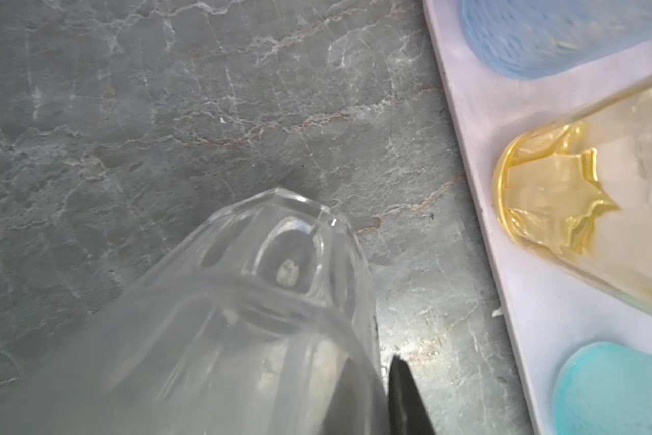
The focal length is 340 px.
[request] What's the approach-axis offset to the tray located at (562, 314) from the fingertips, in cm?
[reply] The tray located at (562, 314) is 6.2 centimetres ahead.
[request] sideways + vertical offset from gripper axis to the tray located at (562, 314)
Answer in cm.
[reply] It's 9.4 centimetres right and 4.6 centimetres down in the gripper's frame.
